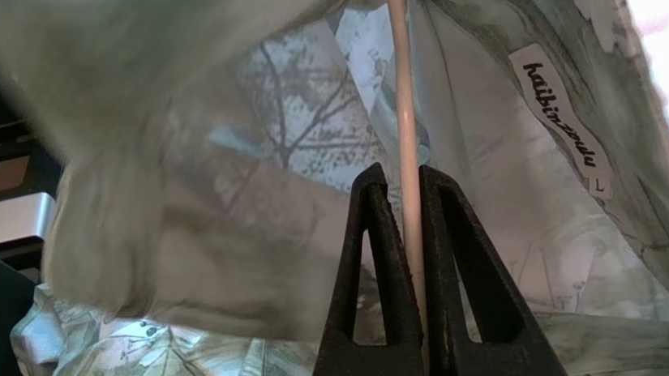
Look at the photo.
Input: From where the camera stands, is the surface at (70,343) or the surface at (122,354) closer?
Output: When the surface at (70,343) and the surface at (122,354) are compared by distance to the camera, the closer is the surface at (122,354).
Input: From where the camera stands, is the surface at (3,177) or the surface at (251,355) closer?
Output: When the surface at (3,177) and the surface at (251,355) are compared by distance to the camera, the closer is the surface at (251,355).
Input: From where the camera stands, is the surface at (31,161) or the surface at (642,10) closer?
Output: When the surface at (31,161) and the surface at (642,10) are compared by distance to the camera, the closer is the surface at (642,10).
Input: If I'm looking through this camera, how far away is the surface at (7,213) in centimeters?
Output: The surface at (7,213) appears at a camera distance of 51.5 cm.
